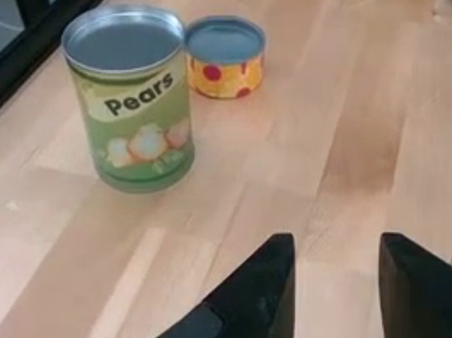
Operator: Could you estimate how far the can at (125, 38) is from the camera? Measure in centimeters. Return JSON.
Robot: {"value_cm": 31.0}
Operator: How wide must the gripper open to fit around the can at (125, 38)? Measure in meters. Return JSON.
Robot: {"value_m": 0.060}
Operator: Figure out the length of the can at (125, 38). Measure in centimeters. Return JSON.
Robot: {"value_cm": 11.3}
